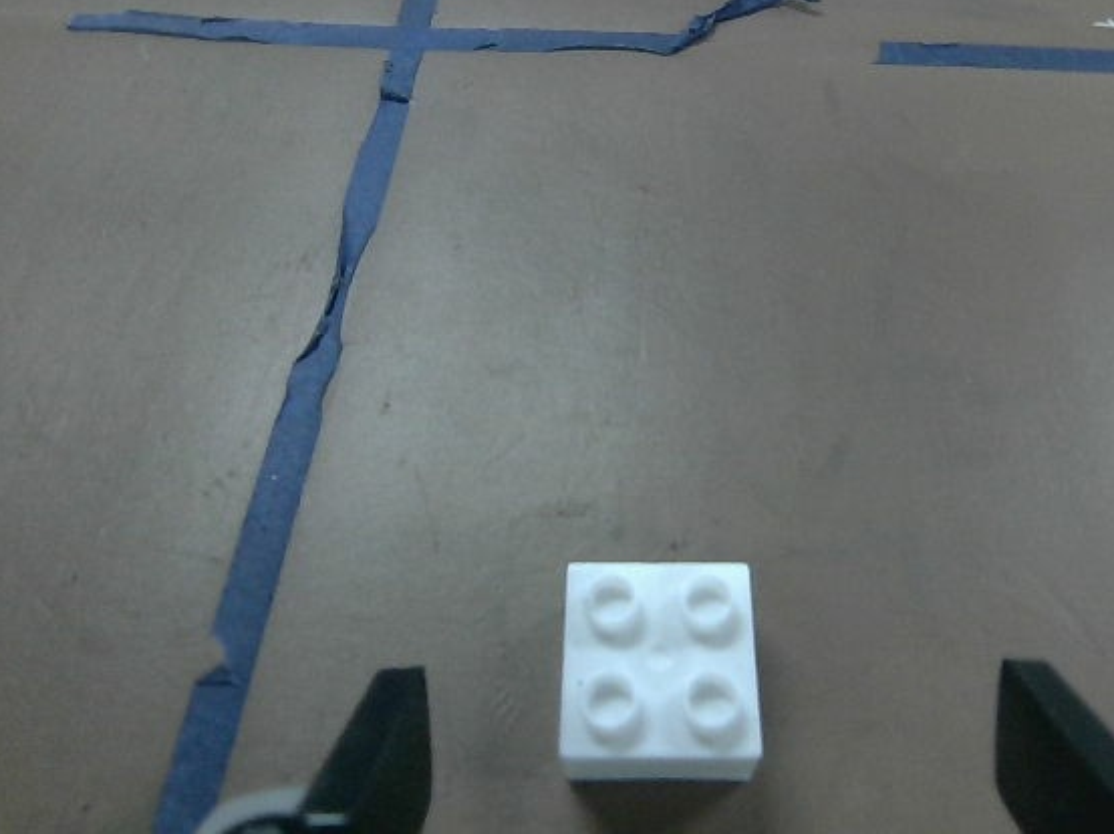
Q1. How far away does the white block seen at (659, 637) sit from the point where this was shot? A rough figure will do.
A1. Close to 15 cm.

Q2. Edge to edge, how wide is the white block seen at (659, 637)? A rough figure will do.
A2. I'd say 3 cm.

